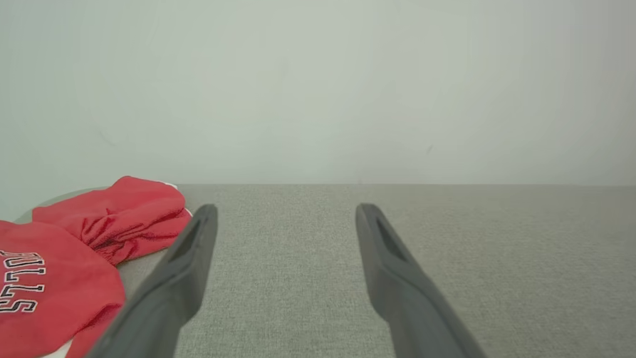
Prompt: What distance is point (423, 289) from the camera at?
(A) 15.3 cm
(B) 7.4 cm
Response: (B)

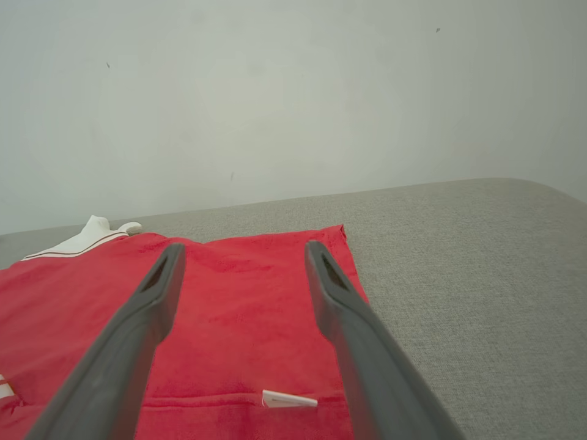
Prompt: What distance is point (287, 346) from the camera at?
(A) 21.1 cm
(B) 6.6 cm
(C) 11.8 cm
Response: (A)

